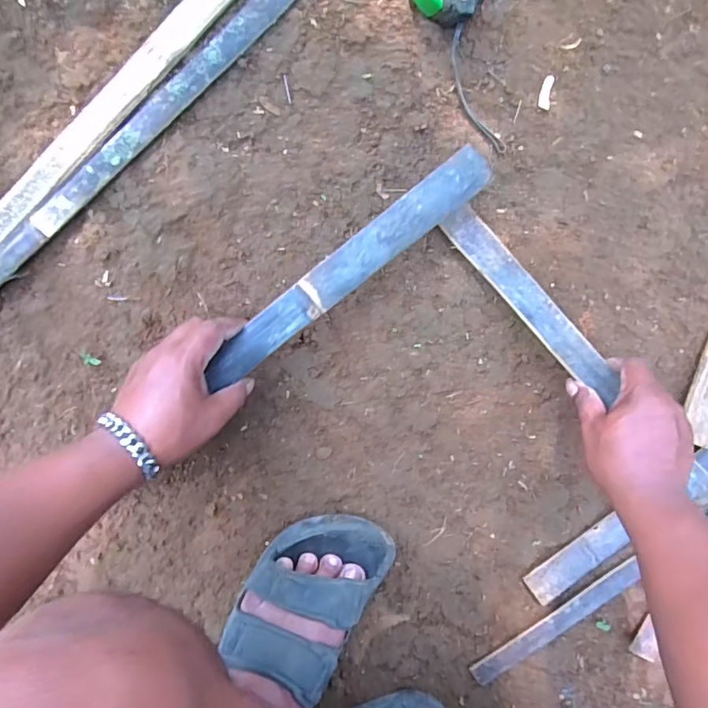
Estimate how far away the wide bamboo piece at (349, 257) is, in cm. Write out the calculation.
Edge pixels: (206, 381), (484, 159)
Physical size: about 31.1 cm
Size in the image = sqrt((484 - 206)^2 + (381 - 159)^2) = 356 px
Focal length: about 500 px
Distance = focal length * physical size / size in the image = 500 * 31.1 / 356 = 43.7 cm
